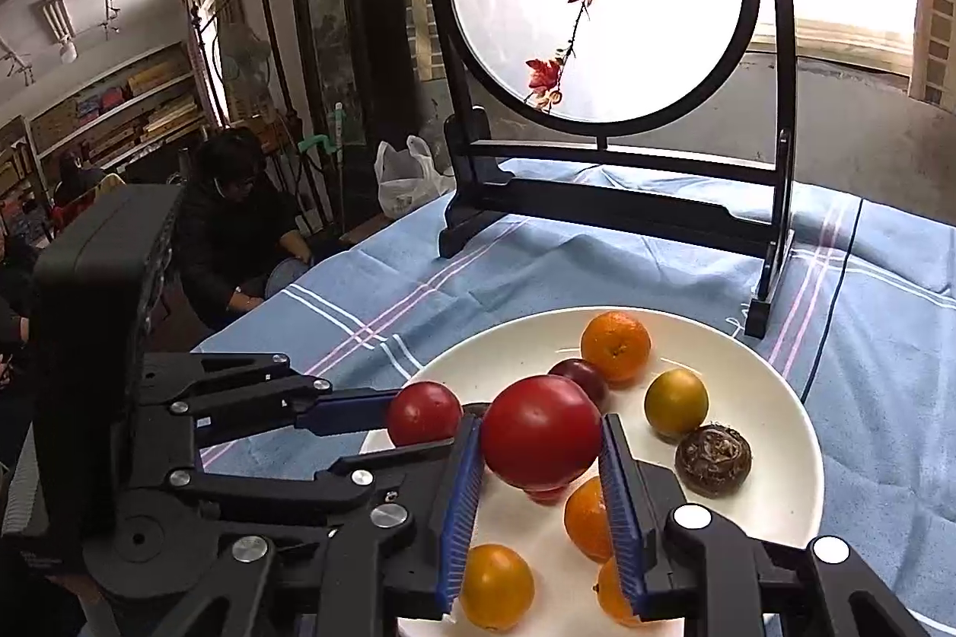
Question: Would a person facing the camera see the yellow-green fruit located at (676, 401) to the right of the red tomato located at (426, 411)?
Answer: no

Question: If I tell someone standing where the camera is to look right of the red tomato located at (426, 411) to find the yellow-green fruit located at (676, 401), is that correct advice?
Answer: yes

